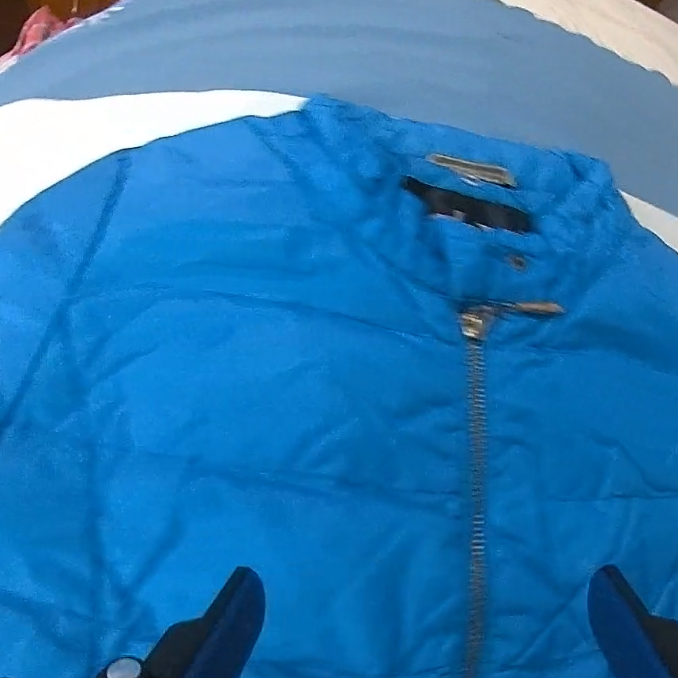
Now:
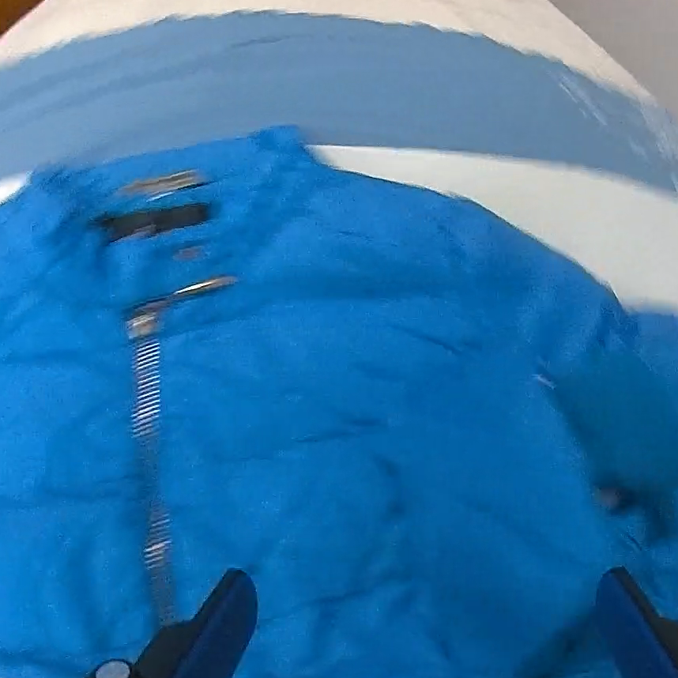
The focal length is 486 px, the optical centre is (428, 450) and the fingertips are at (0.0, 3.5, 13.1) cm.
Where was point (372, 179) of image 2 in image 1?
[663, 244]
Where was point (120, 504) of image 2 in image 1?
[444, 521]
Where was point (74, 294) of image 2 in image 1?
[393, 260]
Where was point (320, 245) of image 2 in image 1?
[630, 299]
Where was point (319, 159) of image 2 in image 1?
[627, 207]
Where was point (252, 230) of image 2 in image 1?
[574, 261]
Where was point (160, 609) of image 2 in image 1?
[467, 638]
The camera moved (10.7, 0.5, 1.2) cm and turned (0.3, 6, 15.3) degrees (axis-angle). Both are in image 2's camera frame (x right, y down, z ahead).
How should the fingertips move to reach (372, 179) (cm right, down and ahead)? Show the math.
Match in image 1: (663, 244)
Lens distortion: too large to triangulate
Depth ≈ 24.0 cm
Right of the camera ≈ -3.1 cm
Down from the camera ≈ -15.1 cm
Offset = (right, down, depth) - fingertips = (-3.1, -15.1, 24.0) - (0.0, 3.5, 13.1) = (-3.1, -18.6, 10.9) cm
If I closed now, would that point be between the fingertips? no
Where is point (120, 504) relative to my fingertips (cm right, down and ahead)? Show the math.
Match in image 1: (444, 521)
Lens distortion: too large to triangulate
Depth ≈ 15.2 cm
Right of the camera ≈ -11.3 cm
Down from the camera ≈ 2.0 cm
Offset = (right, down, depth) - fingertips = (-11.3, 2.0, 15.2) - (0.0, 3.5, 13.1) = (-11.3, -1.5, 2.1) cm
If I closed now, would that point be between the fingertips? no
